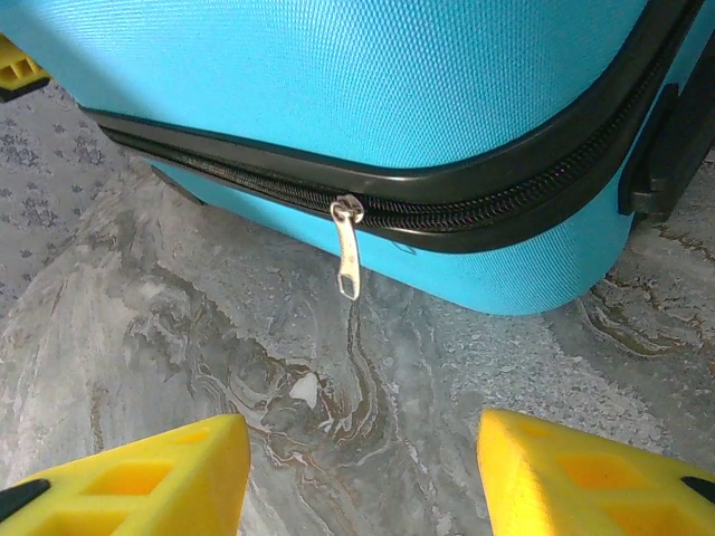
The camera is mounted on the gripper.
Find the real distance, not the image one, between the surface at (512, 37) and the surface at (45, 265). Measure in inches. 26.7 inches
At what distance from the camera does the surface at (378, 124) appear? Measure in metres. 0.117 metres
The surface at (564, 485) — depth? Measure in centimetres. 6.2 centimetres
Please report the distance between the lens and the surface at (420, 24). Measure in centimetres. 9.0 centimetres
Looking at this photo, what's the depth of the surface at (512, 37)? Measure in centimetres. 9.1 centimetres
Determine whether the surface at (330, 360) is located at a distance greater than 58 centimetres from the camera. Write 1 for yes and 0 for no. 0
